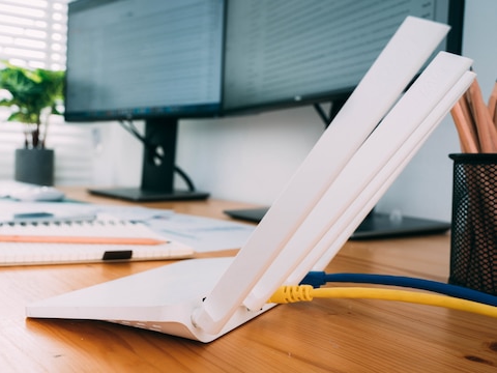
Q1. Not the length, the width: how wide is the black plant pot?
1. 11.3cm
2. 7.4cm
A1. 2

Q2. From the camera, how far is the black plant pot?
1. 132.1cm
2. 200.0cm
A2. 1

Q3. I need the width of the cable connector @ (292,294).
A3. 1.0cm.

